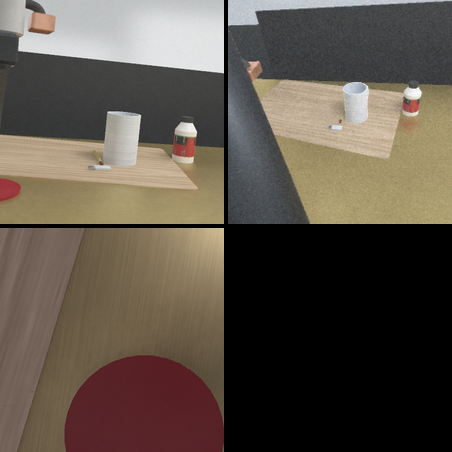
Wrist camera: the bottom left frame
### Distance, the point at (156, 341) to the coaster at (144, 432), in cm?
5.8 cm

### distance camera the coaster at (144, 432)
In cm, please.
24.2 cm

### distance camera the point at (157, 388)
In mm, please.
240 mm

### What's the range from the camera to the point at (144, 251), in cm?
24.5 cm

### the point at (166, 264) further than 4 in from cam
Yes

